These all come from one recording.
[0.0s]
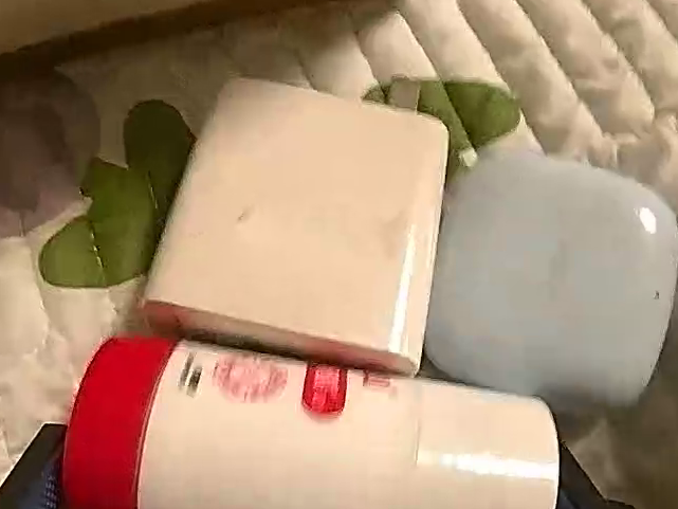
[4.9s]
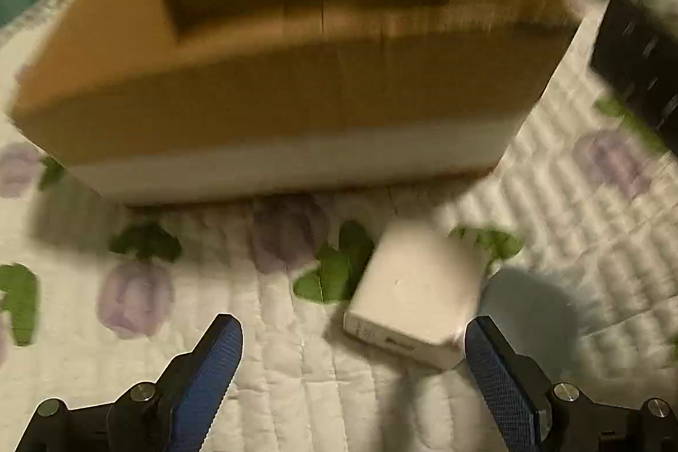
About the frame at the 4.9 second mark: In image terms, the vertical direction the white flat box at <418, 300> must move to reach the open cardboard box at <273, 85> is up.
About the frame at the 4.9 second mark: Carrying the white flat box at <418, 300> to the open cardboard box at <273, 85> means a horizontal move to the left in the frame.
